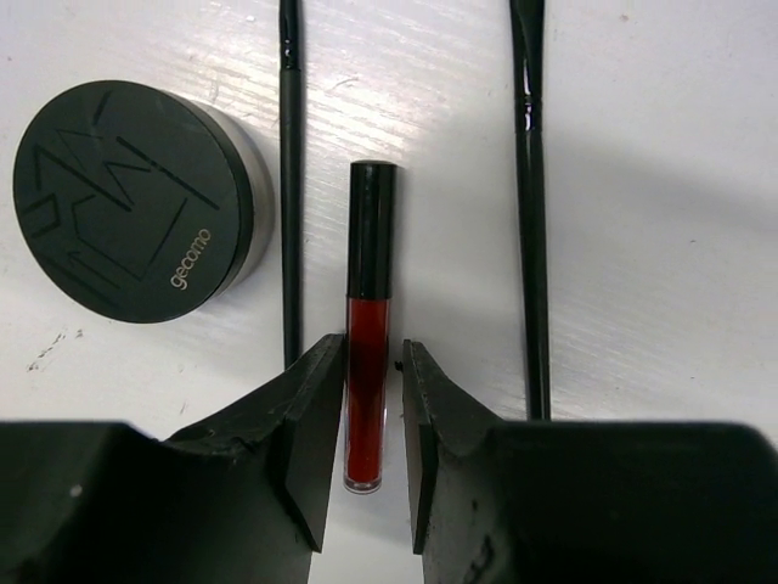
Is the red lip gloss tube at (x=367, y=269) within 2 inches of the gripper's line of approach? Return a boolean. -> True
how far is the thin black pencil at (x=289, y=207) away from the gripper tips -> approx 1.9 inches
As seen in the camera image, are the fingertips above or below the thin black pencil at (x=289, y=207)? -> Below.
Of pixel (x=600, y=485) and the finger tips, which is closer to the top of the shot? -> The finger tips.
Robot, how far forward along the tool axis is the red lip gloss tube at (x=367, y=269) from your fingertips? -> 0.5 inches forward.
